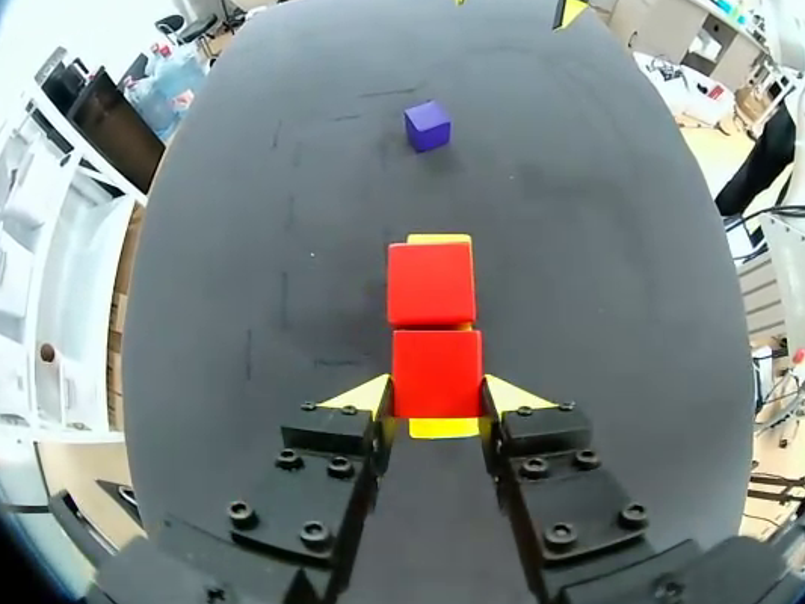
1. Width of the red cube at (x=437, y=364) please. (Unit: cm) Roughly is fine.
It's about 3 cm across.
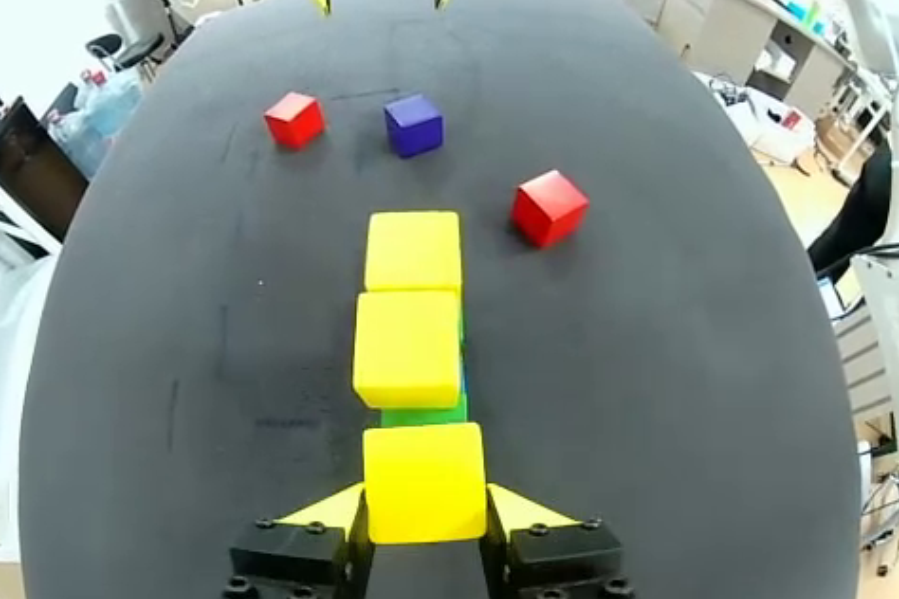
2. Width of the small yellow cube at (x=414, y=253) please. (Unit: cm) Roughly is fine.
It's about 3 cm across.
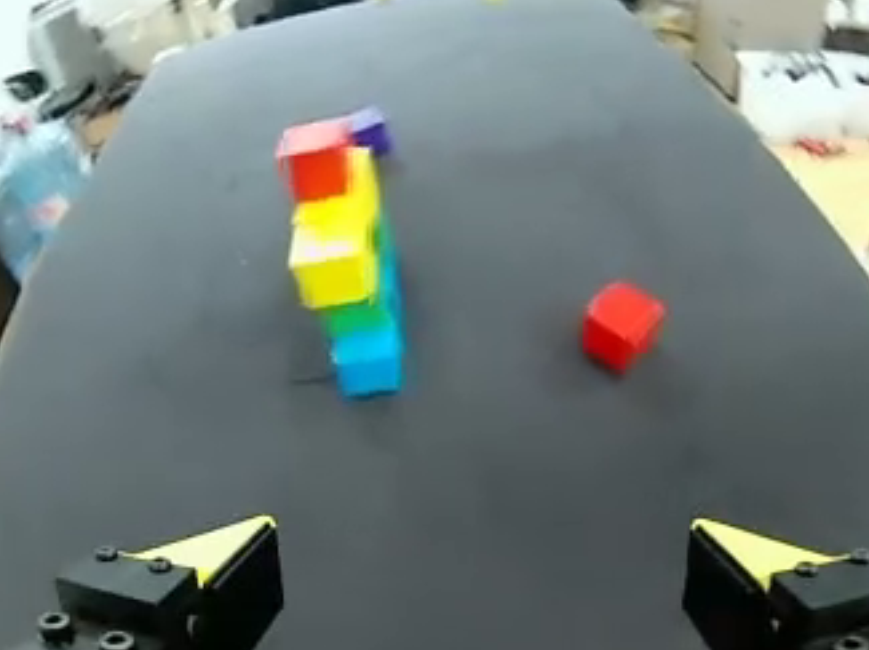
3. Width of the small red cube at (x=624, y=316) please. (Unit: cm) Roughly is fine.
It's about 4 cm across.
